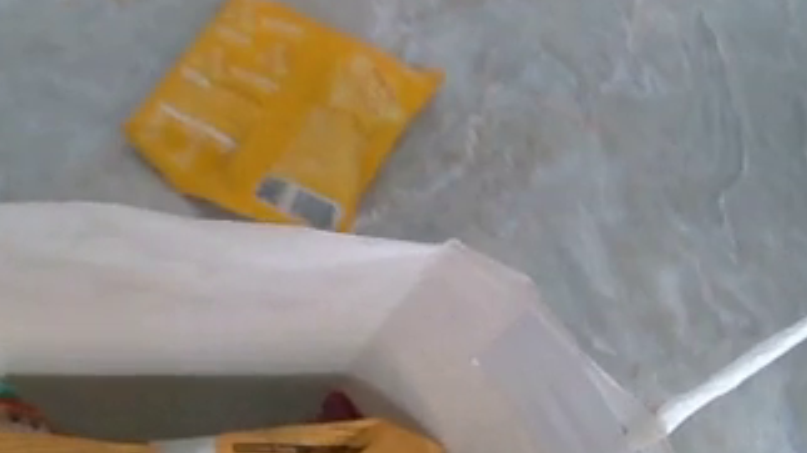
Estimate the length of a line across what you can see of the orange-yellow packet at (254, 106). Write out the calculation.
True size ~ 12.4 cm
Edges: (172, 70), (380, 163)
Size in the image = sqrt((380 - 172)**2 + (163 - 70)**2) = 228 px
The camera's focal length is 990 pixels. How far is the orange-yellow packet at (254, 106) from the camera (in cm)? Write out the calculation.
Depth = focal length * true size / size in the image = 990 * 12.4 / 228 = 53.8 cm
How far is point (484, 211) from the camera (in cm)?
54.8
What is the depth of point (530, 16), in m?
0.63
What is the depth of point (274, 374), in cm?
32.7
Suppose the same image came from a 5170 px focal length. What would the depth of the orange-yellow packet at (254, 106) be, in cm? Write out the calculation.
Depth = focal length * true size / size in the image = 5170 * 12.4 / 228 = 281.2 cm
